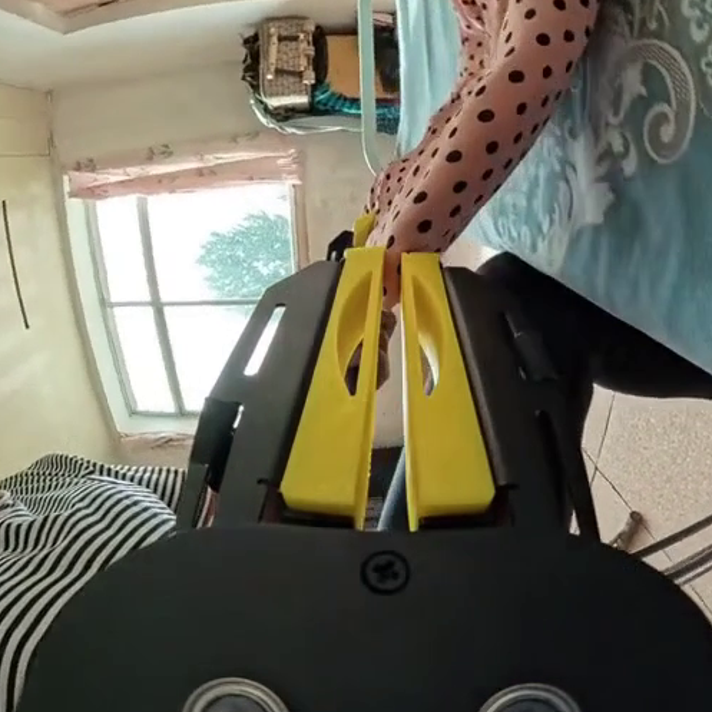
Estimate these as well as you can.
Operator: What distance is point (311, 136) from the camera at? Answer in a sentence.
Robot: The camera is separated from point (311, 136) by 336.3 centimetres.
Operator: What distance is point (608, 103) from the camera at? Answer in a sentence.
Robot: The camera is separated from point (608, 103) by 18.4 centimetres.
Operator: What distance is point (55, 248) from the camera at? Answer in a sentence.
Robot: The camera is separated from point (55, 248) by 366.0 centimetres.
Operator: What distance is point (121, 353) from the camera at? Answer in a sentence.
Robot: The camera is separated from point (121, 353) by 481.4 centimetres.
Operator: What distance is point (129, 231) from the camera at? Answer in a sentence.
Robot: The camera is separated from point (129, 231) by 403.9 centimetres.
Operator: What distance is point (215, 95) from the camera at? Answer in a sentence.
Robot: The camera is separated from point (215, 95) by 308.7 centimetres.
